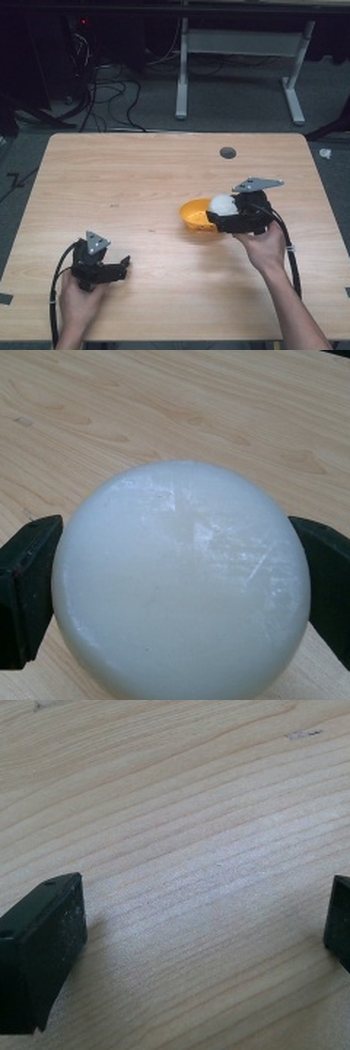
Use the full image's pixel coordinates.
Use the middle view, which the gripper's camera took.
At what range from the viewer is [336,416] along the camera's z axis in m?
0.312

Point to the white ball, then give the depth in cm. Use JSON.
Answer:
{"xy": [181, 583], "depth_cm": 7.1}

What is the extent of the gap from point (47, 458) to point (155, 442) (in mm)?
102

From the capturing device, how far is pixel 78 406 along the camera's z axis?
32.8 centimetres

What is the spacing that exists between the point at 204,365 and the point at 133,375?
82mm

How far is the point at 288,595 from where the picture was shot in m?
0.074

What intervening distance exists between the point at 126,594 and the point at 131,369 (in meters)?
0.354

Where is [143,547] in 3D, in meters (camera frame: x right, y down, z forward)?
(-0.007, 0.005, 0.073)

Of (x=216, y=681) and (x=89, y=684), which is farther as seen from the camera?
(x=89, y=684)

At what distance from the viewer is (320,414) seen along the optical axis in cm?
31.3

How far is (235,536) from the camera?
0.076m

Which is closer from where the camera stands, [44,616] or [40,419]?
[44,616]

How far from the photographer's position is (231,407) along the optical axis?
1.053ft

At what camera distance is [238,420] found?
12.24 inches

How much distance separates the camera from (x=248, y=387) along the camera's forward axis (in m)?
0.339

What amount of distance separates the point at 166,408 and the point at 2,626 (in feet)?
0.964

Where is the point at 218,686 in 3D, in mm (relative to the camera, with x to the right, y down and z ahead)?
(9, 34, 67)

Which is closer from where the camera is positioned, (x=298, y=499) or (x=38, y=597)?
(x=38, y=597)
